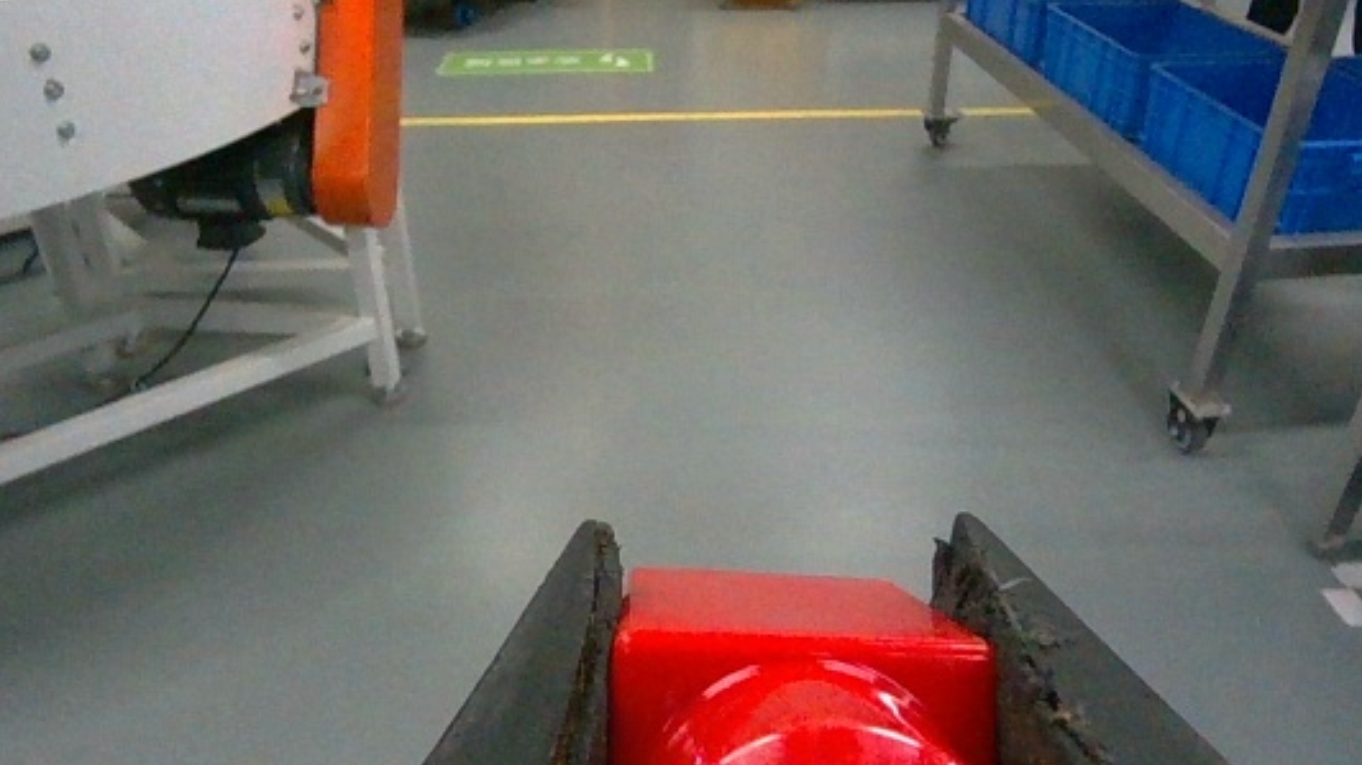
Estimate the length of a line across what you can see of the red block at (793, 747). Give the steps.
Actual span ≈ 3.1 cm
Edges: (613, 747), (994, 747)
Apparent span = 994 - 613 = 381 px
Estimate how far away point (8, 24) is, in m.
1.106
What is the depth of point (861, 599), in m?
0.093
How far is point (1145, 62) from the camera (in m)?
1.929
